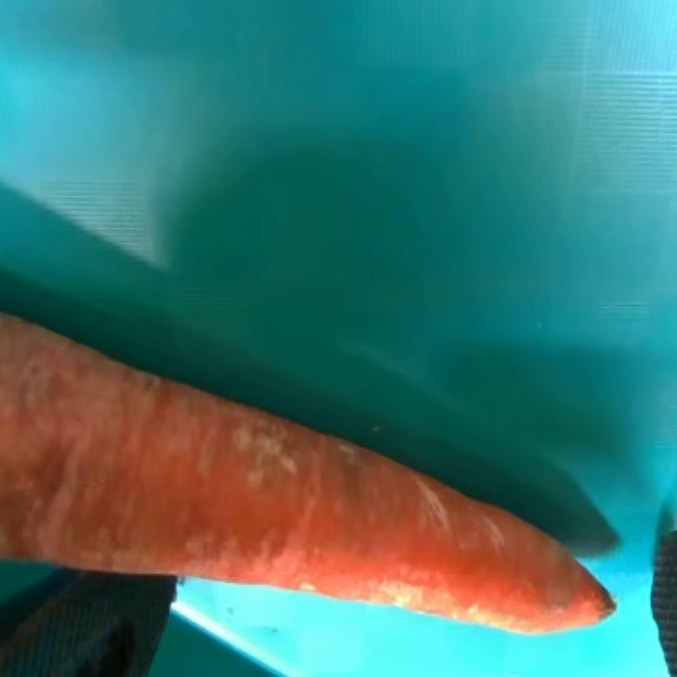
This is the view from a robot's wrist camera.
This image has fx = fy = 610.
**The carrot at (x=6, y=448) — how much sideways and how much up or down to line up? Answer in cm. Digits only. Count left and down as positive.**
[4.3, -3.3]

